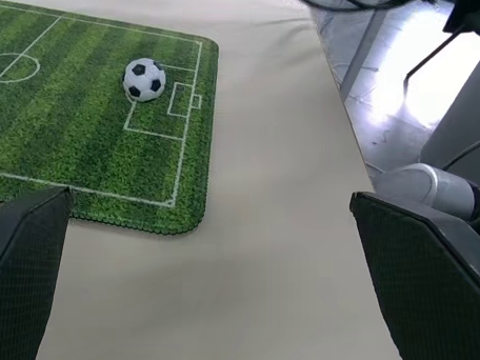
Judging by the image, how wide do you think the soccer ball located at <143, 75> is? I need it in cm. 2.1 cm
